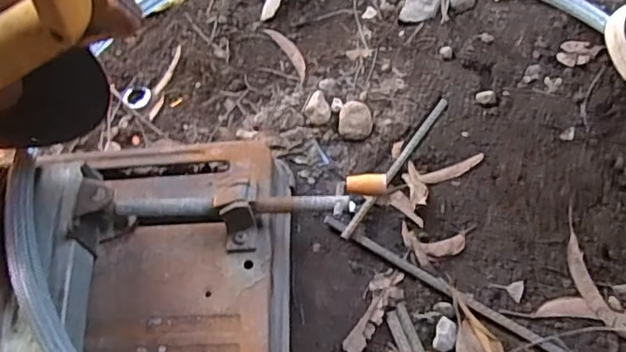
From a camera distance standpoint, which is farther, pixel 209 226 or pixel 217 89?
pixel 217 89

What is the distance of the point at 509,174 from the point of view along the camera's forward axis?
0.66 metres

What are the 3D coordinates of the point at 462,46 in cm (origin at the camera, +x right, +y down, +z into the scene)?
(18.5, -16.0, 71.9)

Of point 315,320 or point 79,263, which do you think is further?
point 315,320

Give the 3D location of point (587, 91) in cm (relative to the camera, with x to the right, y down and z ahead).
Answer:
(32.0, -9.8, 67.7)

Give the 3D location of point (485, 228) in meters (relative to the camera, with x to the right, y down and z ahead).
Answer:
(0.190, 0.058, 0.642)

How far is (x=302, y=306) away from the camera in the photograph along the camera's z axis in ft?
2.10

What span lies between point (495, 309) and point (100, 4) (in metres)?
0.47

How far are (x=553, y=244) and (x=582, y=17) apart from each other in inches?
11.17

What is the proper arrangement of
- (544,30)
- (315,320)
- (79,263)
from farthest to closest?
(544,30) > (315,320) > (79,263)

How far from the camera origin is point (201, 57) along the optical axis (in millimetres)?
772

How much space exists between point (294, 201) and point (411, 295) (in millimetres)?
172

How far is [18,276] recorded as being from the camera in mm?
530

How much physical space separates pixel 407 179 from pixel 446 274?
11.6 cm

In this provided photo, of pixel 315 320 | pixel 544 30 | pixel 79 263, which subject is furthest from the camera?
pixel 544 30

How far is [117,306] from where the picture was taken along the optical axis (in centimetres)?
57.2

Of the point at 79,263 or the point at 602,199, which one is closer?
the point at 79,263

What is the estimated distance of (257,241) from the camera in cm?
58.4

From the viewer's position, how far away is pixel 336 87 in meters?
0.72

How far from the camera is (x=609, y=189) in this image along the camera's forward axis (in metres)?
0.64

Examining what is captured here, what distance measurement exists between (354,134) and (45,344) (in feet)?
1.26

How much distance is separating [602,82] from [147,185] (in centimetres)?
52.9

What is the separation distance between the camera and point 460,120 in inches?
27.12
